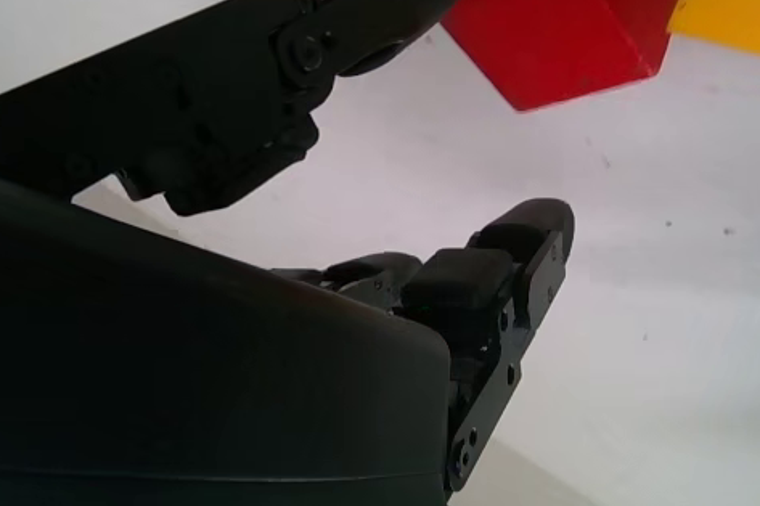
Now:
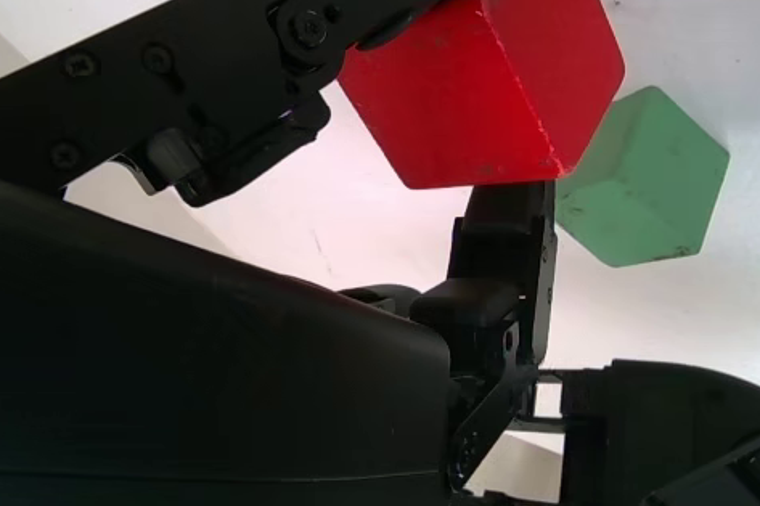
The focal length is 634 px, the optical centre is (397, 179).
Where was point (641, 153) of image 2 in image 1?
out of view
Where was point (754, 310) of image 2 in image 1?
out of view
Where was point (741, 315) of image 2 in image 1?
out of view
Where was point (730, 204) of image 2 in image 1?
out of view
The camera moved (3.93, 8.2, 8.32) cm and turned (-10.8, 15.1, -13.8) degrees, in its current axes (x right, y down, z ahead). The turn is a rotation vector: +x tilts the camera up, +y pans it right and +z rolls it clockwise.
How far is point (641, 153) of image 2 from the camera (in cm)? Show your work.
Match in image 1: out of view, so can't triangulate
Depth by eye ≈ 23.3 cm
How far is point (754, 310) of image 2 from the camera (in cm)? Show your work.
Match in image 1: out of view, so can't triangulate
Depth by eye ≈ 33.2 cm
